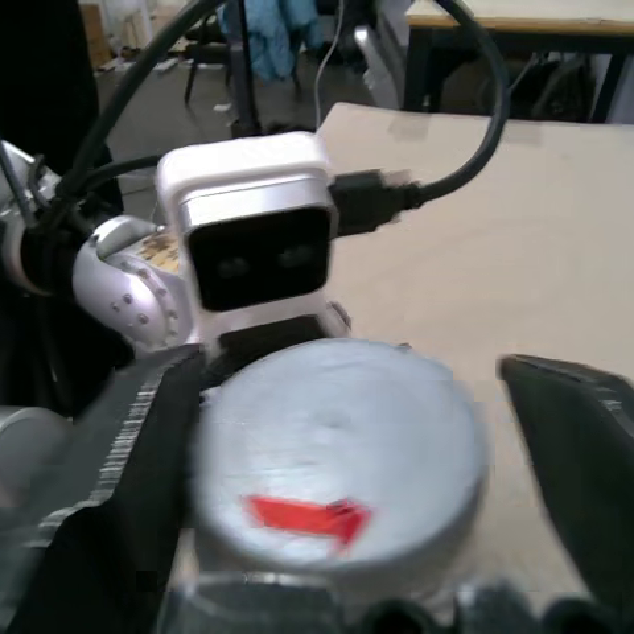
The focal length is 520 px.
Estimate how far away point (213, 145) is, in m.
0.14
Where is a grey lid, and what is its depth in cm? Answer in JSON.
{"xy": [330, 422], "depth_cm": 9.0}
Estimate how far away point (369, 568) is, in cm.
7.1
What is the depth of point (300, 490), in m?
0.08
